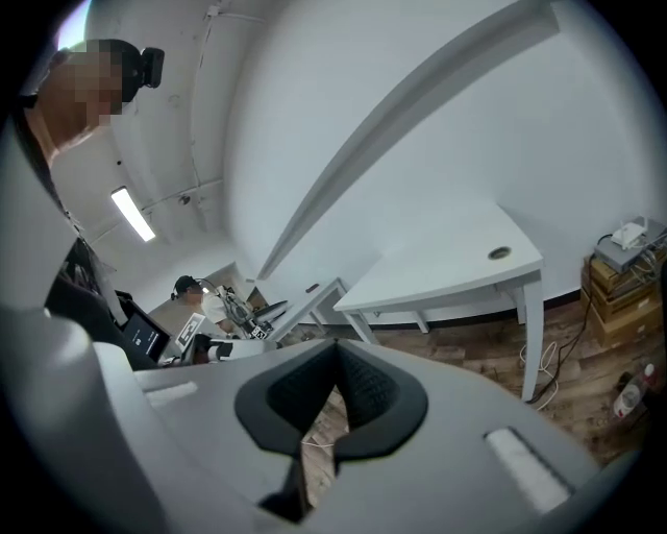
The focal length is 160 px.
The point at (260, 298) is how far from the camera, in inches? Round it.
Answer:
The point at (260, 298) sits about 152 in away.
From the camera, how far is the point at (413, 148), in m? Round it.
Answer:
0.68 m from the camera.
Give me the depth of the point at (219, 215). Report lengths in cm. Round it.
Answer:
Roughly 283 cm from the viewpoint.
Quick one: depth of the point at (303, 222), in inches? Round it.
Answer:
60 in from the camera.
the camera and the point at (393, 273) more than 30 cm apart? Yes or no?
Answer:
yes
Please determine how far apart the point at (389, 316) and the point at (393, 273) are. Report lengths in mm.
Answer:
Somewhere around 858 mm.
